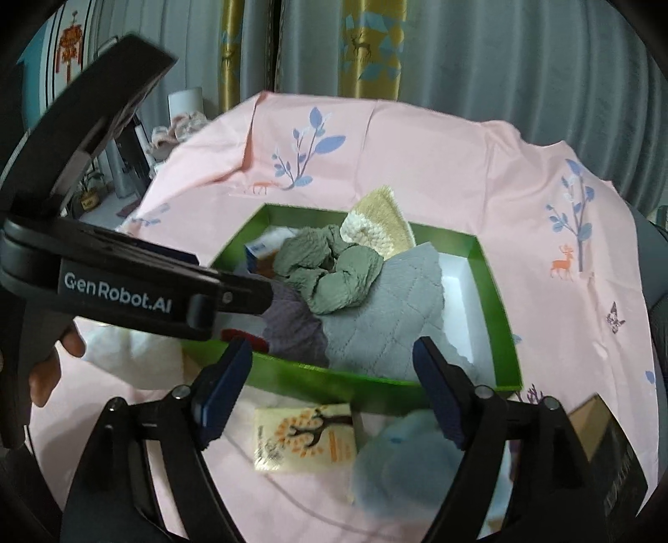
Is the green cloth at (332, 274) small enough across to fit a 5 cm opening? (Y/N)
N.
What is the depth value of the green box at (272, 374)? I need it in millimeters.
165 mm.
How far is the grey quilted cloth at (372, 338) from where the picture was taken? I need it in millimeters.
196 mm.
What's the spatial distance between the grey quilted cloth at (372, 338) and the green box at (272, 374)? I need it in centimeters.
8 cm.
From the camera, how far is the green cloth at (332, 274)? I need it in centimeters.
19 cm.
